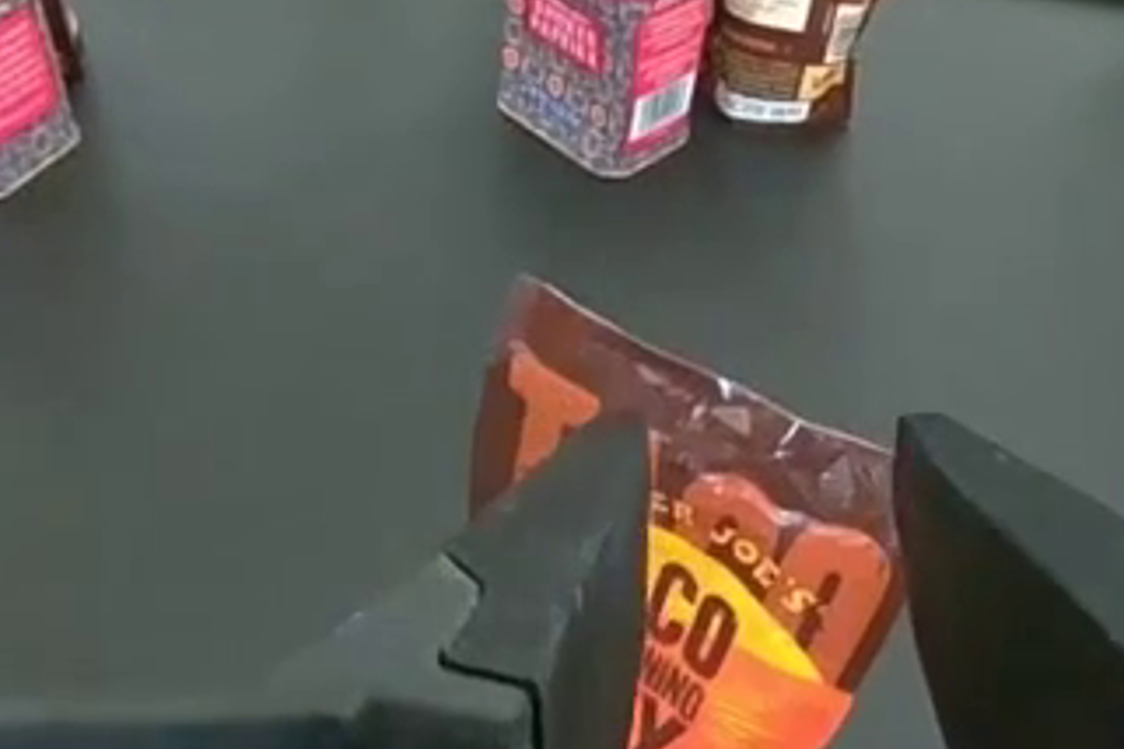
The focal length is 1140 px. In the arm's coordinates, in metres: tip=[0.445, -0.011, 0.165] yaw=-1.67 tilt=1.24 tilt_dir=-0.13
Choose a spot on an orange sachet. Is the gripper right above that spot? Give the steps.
Orange sachet: pixel (698, 561)
Spot straight below the gripper: below the picture
Gap right in the picture: about 0.002 m
Gap up in the picture: about 0.042 m
Picture right, in the arm's axes = (cos(yaw), sin(yaw)) = (cos(-1.67), sin(-1.67)) = (-0.099, -0.995)
Picture up, in the arm's axes = (-sin(yaw), cos(yaw)) = (0.995, -0.099)
Move = gap right * picture right + gap up * picture up = 0.002 * (-0.099, -0.995) + 0.042 * (0.995, -0.099) = (0.042, -0.006) m
New position = tip + move = (0.445, -0.011) + (0.042, -0.006) = (0.487, -0.017) m
Distance to move = sqrt(0.042^2 + (-0.006)^2) = 0.042 m
Lined up (within 0.02 m)? 0.042 >= 0.02, so no
